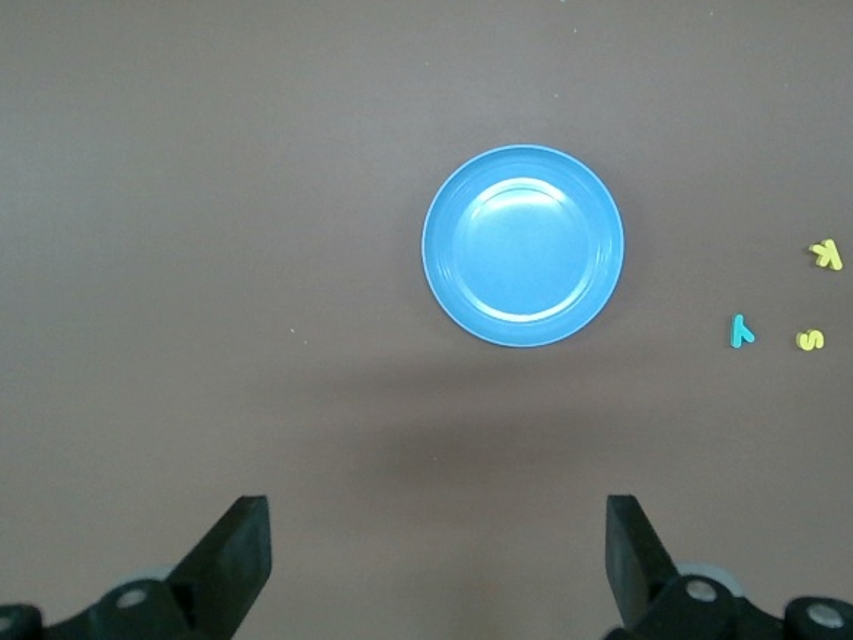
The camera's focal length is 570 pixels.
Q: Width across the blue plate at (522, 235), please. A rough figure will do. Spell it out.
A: Twenty centimetres
